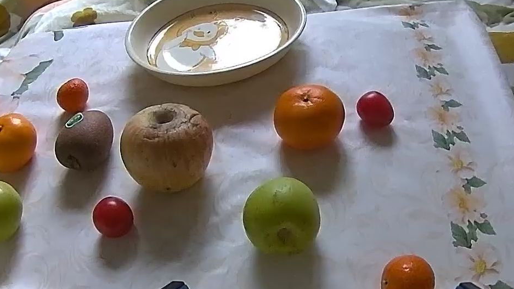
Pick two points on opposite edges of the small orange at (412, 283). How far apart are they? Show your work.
True size ≈ 3.5 cm
Endpoints: (380, 283), (435, 283)
Size in pixels = 435 − 380 = 55 px
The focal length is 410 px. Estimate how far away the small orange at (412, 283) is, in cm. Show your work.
Depth = focal length × true size / size in pixels = 410 × 3.5 / 55 = 26.1 cm
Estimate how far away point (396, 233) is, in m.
0.30
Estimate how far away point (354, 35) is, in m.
0.45
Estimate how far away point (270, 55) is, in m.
0.36
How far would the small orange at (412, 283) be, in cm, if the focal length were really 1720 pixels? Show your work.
Depth = focal length × true size / size in pixels = 1720 × 3.5 / 55 = 109.5 cm
